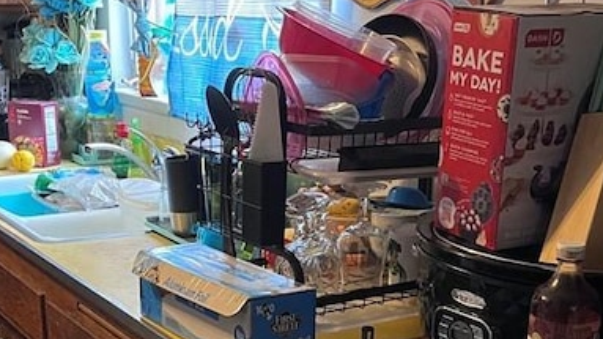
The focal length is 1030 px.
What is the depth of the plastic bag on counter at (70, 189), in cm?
265.0
